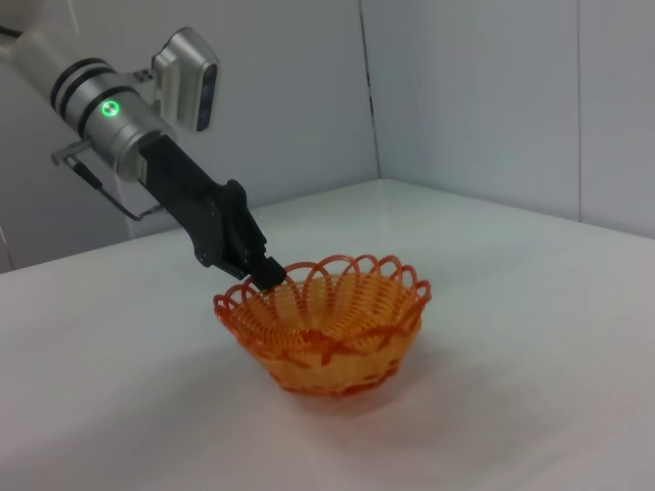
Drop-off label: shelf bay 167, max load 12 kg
Tell me the distance between the camera and the spot at (360, 324). Use cm. Round it. Say it as you would aloud. -> Forty-three centimetres.
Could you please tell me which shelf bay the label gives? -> The label gives shelf bay 167.
depth from camera for the spot at (609, 410)
Use cm. Round it. Say it as you would aloud. -> Thirty-four centimetres.
For this photo, is the basket at (328, 331) or the spot at (467, 208) closer to the camera? -> The basket at (328, 331).
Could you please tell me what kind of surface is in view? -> A plain white surface
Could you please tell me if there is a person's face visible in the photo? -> No, there isn't.
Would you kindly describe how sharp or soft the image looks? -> Slightly soft and a little blurry
